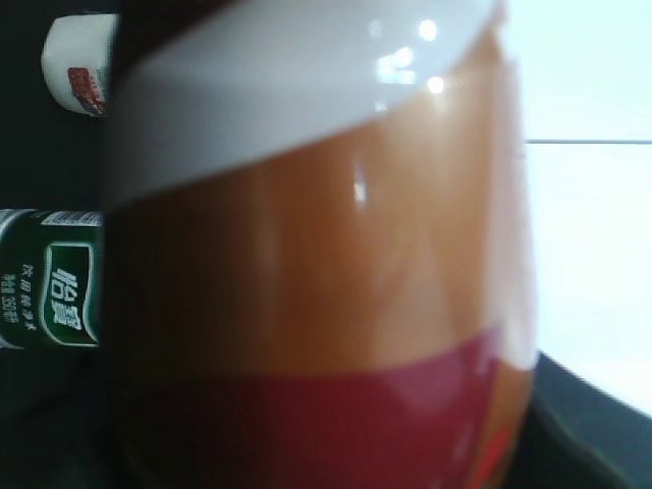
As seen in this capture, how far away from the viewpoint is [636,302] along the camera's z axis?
324mm

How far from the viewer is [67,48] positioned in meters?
0.20

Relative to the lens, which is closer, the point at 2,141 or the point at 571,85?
the point at 2,141

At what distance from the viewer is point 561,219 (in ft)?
1.11

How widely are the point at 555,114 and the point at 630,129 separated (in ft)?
0.15

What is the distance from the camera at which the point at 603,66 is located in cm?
33.6

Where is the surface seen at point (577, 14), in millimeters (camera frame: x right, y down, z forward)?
(163, -139, 331)

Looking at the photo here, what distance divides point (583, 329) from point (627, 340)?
0.03 m

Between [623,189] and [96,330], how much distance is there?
32.4 centimetres

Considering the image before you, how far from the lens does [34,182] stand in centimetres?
20.9

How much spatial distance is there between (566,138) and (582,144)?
0.035 ft

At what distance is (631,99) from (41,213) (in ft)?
1.14

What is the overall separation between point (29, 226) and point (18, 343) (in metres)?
0.04

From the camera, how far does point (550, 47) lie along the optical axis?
13.37 inches

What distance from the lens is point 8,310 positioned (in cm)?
14.5

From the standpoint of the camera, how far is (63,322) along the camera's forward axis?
0.15 m

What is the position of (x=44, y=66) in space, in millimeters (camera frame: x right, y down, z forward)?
(-117, -66, 207)

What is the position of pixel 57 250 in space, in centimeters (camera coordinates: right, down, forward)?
(-8.0, 0.7, 14.9)

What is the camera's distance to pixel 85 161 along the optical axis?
23.9cm
